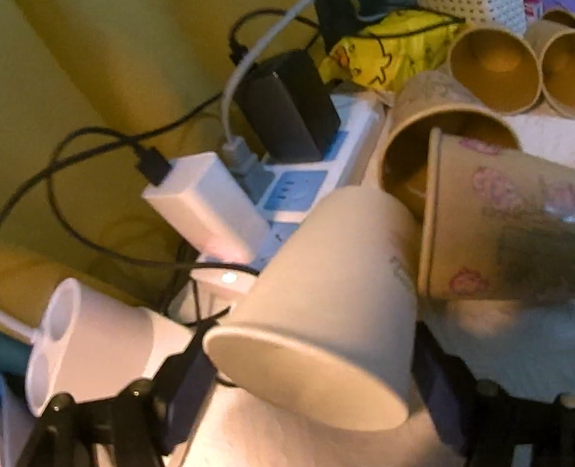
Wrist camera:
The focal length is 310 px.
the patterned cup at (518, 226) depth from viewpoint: 7.4 centimeters
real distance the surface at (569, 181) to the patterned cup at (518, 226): 3.2 centimeters
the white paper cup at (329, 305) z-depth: 8.1 centimeters
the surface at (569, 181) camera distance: 7.1 centimeters
